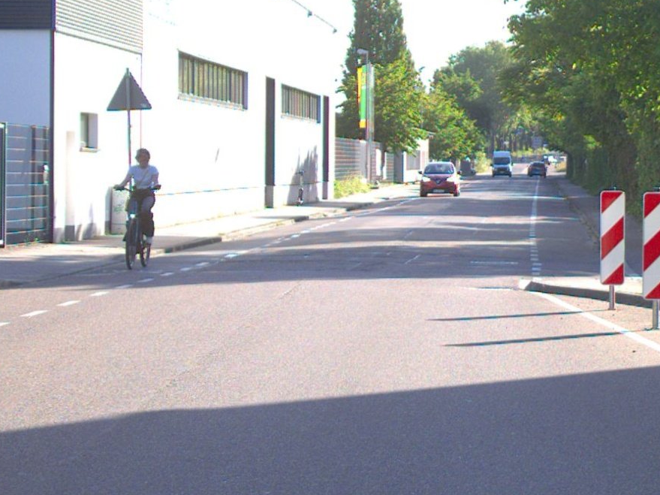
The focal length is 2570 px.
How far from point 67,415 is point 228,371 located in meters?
3.28

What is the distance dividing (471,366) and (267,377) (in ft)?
6.44

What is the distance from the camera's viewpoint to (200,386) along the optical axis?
57.8 ft

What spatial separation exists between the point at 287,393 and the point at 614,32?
113ft

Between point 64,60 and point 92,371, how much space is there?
93.3ft

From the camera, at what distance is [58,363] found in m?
19.8

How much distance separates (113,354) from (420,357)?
2447mm

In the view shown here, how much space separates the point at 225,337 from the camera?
2233cm

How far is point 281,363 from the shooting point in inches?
774

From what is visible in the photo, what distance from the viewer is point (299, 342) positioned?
21.8 m

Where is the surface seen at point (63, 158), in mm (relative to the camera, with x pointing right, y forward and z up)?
(-4827, 46853, 1596)

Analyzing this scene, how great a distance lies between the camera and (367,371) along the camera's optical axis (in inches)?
753

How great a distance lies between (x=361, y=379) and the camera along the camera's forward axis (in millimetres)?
18446

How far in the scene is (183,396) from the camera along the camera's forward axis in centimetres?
1696

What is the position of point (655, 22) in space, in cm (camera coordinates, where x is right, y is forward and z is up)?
(612, 4823, 421)

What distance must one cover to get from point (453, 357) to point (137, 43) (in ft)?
110

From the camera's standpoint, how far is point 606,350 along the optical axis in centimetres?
2171

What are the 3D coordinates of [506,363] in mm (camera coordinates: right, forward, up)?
(1388, 20200, -909)
